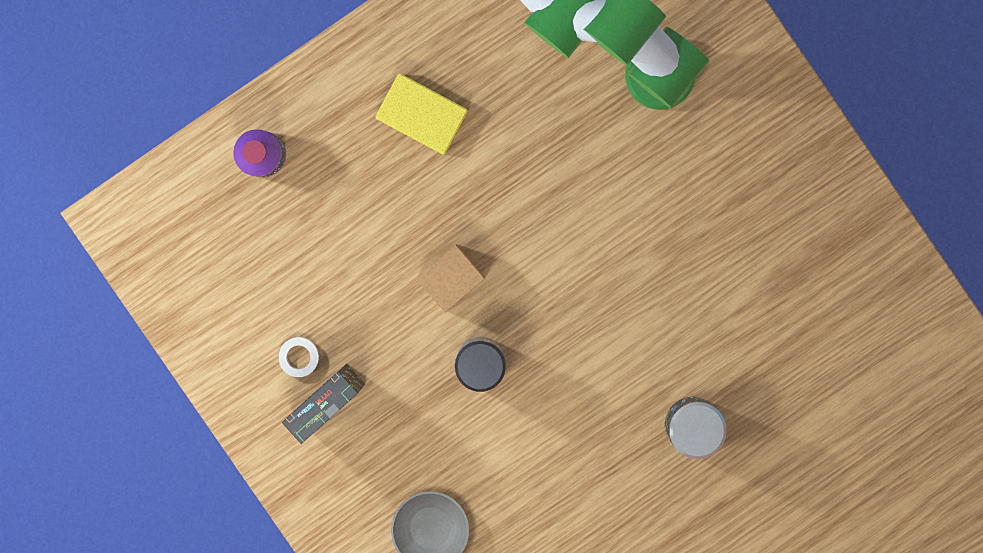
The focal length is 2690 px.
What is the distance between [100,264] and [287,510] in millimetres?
412

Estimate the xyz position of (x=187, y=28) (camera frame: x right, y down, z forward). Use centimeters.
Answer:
(-49.3, -40.1, 436.3)

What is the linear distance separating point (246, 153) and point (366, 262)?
0.810ft

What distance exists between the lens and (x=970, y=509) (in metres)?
3.599

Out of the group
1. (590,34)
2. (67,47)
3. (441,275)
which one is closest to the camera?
(590,34)

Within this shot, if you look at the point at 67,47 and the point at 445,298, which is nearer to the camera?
the point at 445,298

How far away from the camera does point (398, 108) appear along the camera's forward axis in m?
3.554

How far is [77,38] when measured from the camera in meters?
4.364

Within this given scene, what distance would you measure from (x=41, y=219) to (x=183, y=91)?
0.312 meters

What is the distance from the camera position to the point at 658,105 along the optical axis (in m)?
3.552

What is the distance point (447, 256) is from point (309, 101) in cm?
28.6

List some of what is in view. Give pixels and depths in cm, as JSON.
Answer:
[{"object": "sponge", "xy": [421, 114], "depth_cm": 355.4}, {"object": "can", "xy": [695, 428], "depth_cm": 348.7}]

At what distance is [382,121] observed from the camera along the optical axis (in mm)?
3556

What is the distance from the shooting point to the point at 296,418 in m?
3.415

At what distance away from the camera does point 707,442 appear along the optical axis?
3487 millimetres

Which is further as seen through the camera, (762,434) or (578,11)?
(762,434)

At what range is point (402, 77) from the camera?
3.553 metres

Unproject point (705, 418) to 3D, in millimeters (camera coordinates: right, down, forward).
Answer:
(277, 183, 3486)
